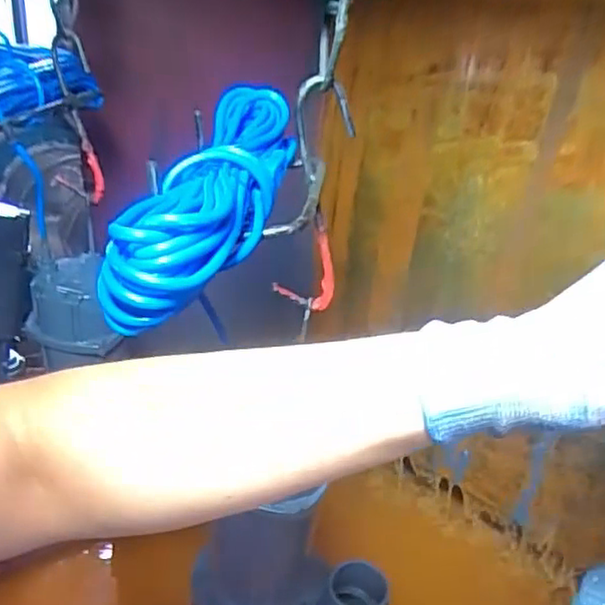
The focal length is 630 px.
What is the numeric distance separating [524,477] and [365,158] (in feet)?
2.441

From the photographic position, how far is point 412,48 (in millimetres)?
1320

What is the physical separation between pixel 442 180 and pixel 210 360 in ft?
3.465

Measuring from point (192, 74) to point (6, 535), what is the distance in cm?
123.9

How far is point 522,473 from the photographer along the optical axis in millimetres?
1356

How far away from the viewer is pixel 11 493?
31.2 cm

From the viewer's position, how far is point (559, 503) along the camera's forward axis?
1.335m

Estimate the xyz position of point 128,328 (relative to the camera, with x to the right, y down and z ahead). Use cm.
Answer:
(-10.9, 2.1, 39.0)

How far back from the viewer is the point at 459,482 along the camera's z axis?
152.8cm

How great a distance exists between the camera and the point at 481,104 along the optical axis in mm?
1298

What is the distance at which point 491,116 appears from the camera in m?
1.293

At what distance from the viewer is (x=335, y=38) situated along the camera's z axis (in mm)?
525

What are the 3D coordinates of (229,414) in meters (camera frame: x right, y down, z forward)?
(-0.042, 0.066, 0.346)

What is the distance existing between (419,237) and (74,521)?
1169 millimetres

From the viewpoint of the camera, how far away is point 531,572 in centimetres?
145.2

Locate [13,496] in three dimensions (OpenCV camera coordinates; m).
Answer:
(-0.156, 0.106, 0.312)
